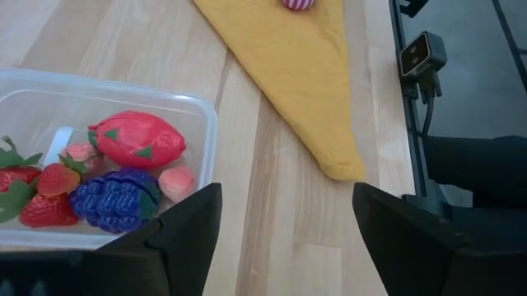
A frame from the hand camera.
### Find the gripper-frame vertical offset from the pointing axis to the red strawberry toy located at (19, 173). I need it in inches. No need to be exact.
1 in down

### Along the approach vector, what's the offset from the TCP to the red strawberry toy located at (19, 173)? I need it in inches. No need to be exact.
About 3 in

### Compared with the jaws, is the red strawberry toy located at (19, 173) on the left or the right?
Left

